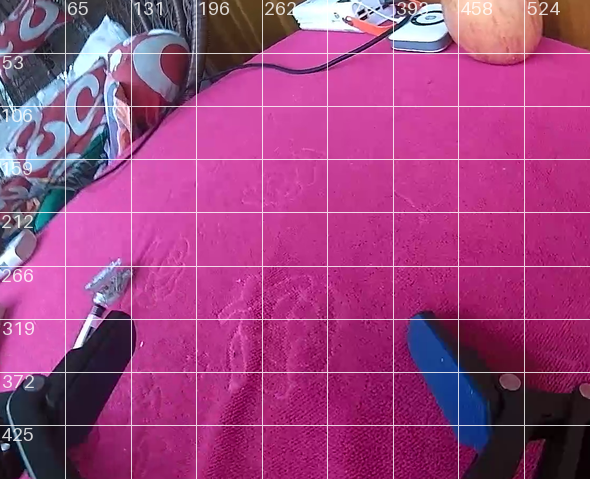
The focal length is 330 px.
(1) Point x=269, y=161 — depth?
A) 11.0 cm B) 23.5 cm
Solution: B
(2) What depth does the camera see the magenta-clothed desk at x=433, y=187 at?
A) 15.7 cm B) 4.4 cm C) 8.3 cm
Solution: A
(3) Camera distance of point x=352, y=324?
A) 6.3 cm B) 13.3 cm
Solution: B
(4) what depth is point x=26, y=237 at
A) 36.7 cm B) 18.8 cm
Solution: A
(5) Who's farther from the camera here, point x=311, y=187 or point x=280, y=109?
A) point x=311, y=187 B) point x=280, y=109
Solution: B
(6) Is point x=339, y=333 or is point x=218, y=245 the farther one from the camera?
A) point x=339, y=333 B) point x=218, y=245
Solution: B
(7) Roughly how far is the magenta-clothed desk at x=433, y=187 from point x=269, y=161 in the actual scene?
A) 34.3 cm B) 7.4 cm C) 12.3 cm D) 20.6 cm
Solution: C
